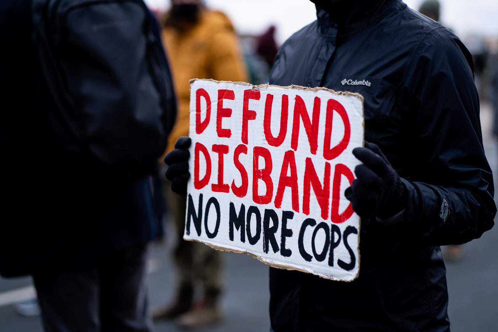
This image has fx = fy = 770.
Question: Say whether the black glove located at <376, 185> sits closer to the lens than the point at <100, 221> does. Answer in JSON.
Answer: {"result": true}

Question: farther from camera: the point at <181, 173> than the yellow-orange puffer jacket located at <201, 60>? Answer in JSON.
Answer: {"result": false}

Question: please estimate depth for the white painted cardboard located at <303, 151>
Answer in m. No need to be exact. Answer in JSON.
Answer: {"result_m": 2.0}

